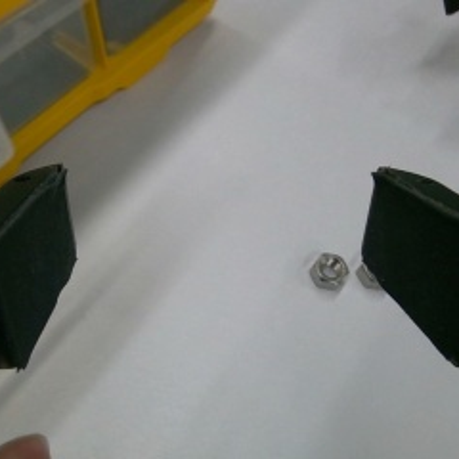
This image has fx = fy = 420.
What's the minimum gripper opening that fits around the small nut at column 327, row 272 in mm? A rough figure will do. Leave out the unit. 22
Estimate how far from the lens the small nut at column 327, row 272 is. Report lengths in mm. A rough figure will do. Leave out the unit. 270
